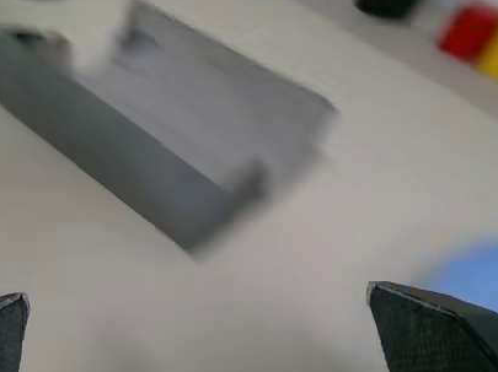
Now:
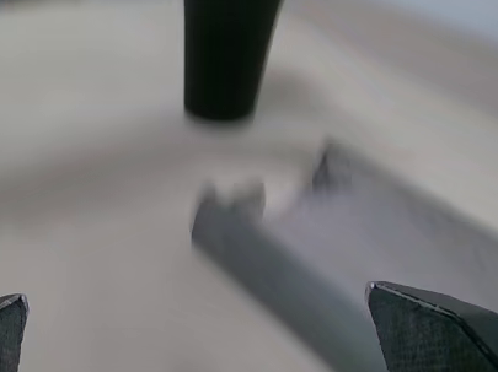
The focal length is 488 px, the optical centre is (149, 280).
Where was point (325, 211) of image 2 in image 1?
[138, 75]
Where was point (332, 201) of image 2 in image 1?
[146, 66]
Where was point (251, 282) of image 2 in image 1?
[56, 135]
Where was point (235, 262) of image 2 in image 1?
[39, 115]
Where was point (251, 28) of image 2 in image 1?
out of view
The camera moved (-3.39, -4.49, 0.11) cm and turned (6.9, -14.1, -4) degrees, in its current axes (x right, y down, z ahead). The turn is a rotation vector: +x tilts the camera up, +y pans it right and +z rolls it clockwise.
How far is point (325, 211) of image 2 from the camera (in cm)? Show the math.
In image 1: (138, 75)
Lens distortion: small
Without the rotation = (138, 75) rotated by (-6.9, 14.1, 4) degrees = (270, 141)
Disparity in y = 141 - 211 = -70 px
Pixels from centre = 141 - 280 = -139 px
Depth = (focal length * move down - pixels from centre * move ahead) / disparity = (488 * (-4.49) - (-139) * 0.11) / (-70) = (-2191.12 - (-15.29)) / (-70) = -2175.83 / (-70) = 31.1 cm
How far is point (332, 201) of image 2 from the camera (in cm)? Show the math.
In image 1: (146, 66)
Lens distortion: small
Without the rotation = (146, 66) rotated by (-6.9, 14.1, 4) degrees = (279, 132)
Disparity in y = 132 - 201 = -69 px
Pixels from centre = 132 - 280 = -148 px
Depth = (focal length * move down - pixels from centre * move ahead) / disparity = (488 * (-4.49) - (-148) * 0.11) / (-69) = (-2191.12 - (-16.28)) / (-69) = -2174.84 / (-69) = 31.5 cm
